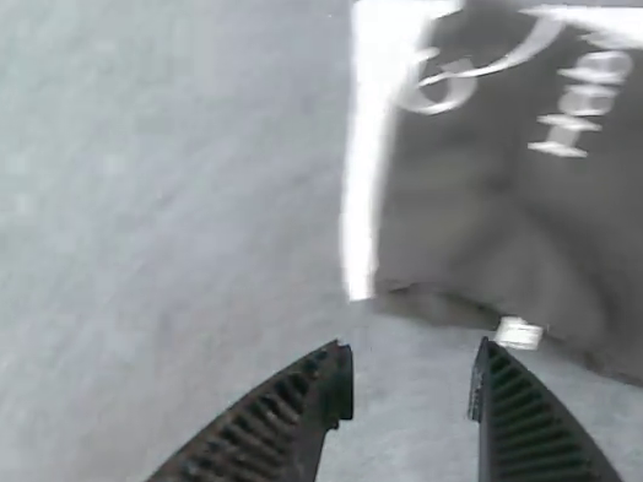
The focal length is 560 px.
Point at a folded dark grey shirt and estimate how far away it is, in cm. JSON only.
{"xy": [574, 207], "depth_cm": 25.6}
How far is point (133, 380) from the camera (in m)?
0.281
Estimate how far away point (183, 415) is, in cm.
28.3
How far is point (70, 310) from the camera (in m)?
0.278
